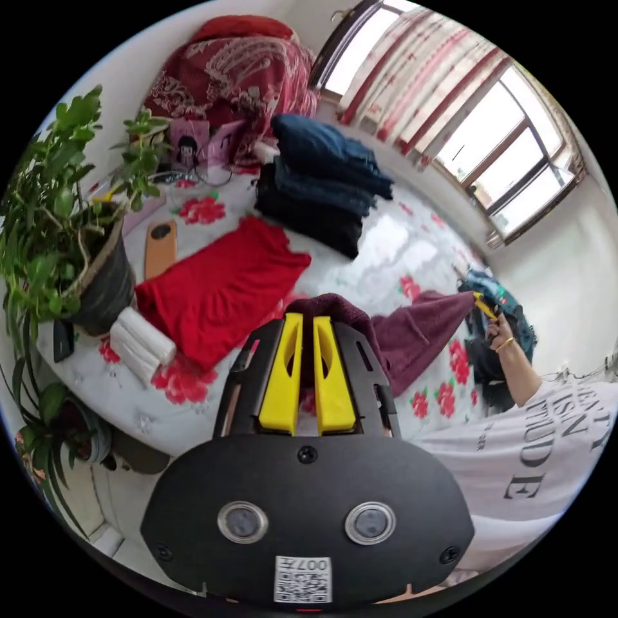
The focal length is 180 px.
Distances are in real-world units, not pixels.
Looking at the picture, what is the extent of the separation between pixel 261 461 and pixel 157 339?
40.3cm

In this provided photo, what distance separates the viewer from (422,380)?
1.804 feet

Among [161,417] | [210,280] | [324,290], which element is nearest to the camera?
[161,417]

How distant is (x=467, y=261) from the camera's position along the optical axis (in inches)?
54.93

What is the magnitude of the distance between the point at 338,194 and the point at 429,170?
1751 millimetres

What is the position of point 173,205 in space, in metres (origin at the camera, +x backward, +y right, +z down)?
(-0.466, -0.488, -0.387)

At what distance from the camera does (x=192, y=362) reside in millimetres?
340

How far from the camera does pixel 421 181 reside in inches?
56.19

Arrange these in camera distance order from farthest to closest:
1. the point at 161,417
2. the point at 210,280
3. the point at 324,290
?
the point at 324,290, the point at 210,280, the point at 161,417

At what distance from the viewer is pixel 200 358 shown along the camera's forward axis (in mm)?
324

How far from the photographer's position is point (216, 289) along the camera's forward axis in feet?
1.306

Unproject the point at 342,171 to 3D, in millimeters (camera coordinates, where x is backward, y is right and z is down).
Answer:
(-441, 99, -428)

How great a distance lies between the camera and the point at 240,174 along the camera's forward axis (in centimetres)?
64.3

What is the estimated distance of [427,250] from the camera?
1.005 metres

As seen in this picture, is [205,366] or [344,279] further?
[344,279]

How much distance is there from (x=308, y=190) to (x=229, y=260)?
331mm

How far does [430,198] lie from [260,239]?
2179mm

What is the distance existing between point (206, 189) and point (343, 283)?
64.9 centimetres

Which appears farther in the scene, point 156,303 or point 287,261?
point 287,261

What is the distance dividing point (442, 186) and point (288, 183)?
2027 mm

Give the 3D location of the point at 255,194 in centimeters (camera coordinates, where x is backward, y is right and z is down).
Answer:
(-61.0, -21.4, -47.3)

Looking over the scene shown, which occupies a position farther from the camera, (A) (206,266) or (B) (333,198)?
(B) (333,198)

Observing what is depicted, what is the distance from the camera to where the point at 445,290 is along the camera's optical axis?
88.8 cm
